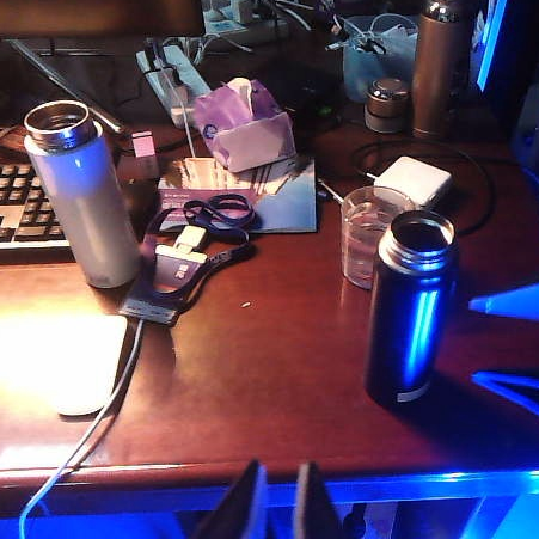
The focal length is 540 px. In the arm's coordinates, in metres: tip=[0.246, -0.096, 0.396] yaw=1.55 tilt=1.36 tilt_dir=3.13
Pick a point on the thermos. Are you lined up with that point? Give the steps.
Thermos: at (410, 306)
Where the gripper would land if lowered straight down: below the picture
Offset right in the picture ≈ 0.056 m
Offset up in the picture ≈ 0.236 m
Picture right, in the arm's axes = (cos(yaw), sin(yaw)) = (cos(1.55), sin(1.55)) = (0.021, 1.000)
Picture up, in the arm's axes = (-sin(yaw), cos(yaw)) = (-1.000, 0.021)
Move = offset right * picture right + offset up * picture up = 0.056 * (0.021, 1.000) + 0.236 * (-1.000, 0.021) = (-0.235, 0.061) m
New position = tip + move = (0.246, -0.096) + (-0.235, 0.061) = (0.011, -0.035) m
Length of the move = sqrt((-0.235)^2 + 0.061^2) = 0.243 m
Lined up (within 0.02 m)? 0.243 >= 0.02, so no
